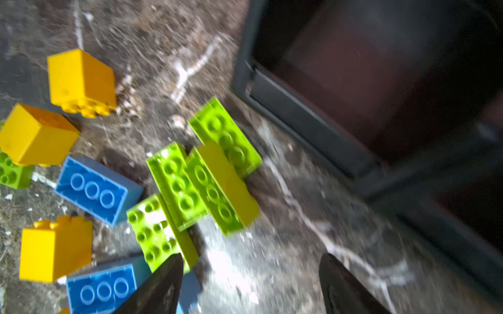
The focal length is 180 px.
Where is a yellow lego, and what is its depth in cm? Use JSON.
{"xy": [81, 77], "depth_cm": 14.3}
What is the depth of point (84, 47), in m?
0.18
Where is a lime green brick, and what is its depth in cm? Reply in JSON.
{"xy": [213, 125], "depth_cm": 14.9}
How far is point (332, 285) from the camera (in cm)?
7.6
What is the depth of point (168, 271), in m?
0.08
